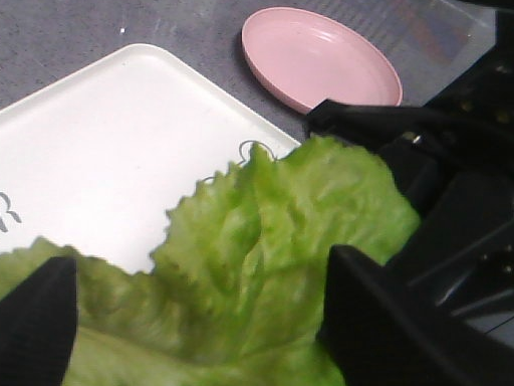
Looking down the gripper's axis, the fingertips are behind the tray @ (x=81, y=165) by 0.272 m.
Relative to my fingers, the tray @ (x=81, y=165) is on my left.
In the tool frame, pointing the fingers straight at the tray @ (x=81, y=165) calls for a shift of 0.090 m to the left and 0.081 m down.
